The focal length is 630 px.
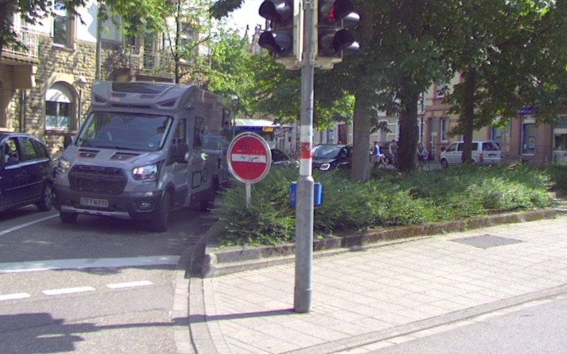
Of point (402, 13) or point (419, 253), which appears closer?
point (419, 253)

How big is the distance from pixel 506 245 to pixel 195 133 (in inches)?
223

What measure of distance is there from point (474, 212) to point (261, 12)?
7.13 meters

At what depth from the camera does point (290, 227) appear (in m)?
8.62

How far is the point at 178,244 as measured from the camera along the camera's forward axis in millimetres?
9104

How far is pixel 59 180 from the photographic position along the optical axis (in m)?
10.0

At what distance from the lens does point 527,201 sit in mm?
12723

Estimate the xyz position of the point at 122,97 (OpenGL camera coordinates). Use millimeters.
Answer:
(-2968, 1405, -11196)

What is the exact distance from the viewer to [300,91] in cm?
1379

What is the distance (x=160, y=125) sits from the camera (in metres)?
11.7

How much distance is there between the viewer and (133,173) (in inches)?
390

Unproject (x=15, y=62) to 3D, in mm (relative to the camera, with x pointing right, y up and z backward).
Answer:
(-10297, 4243, -22660)

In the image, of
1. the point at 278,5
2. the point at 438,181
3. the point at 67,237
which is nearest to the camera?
the point at 278,5

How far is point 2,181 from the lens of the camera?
10.1m

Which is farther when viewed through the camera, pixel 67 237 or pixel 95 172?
pixel 95 172

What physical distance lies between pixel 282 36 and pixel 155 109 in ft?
20.3

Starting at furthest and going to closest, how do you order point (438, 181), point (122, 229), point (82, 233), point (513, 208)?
point (438, 181) > point (513, 208) > point (122, 229) > point (82, 233)

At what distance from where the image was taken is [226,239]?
8056 mm

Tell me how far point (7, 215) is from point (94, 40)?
17.6m

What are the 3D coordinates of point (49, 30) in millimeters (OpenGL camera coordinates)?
(-9734, 5892, -24722)

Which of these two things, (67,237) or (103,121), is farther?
(103,121)

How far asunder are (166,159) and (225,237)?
9.30ft

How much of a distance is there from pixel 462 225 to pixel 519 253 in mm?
1873
